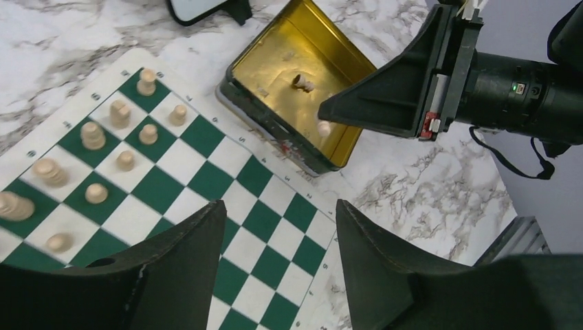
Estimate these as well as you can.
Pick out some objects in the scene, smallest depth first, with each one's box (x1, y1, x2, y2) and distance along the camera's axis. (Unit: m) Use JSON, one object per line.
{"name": "green white chessboard", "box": [0, 50, 336, 330], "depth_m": 0.292}
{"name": "yellow metal tin box", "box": [217, 0, 376, 176], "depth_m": 0.389}

